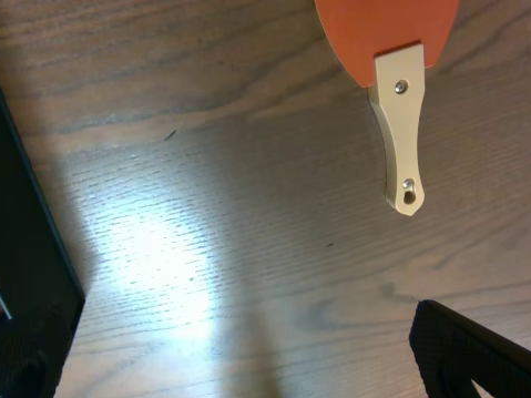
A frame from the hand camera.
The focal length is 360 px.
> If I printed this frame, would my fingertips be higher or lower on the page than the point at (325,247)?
The fingertips are lower in the frame.
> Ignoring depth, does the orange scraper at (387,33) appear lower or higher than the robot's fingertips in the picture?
The orange scraper at (387,33) is higher in the picture.
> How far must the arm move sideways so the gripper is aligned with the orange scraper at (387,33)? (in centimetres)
9.5 cm right to line up with the orange scraper at (387,33).
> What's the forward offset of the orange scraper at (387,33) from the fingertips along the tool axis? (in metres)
It's 0.182 m.
